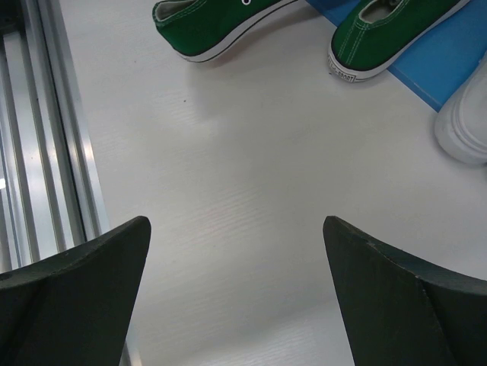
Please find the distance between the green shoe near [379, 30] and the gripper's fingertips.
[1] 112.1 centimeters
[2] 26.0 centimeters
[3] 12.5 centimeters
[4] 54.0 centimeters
[2]
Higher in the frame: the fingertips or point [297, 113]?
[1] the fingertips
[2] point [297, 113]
[2]
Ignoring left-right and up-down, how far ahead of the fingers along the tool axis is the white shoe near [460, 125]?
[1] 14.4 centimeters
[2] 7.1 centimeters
[1]
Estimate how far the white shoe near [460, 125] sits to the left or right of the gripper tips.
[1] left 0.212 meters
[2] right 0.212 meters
[2]
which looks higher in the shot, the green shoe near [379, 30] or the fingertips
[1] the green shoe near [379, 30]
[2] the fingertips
[1]
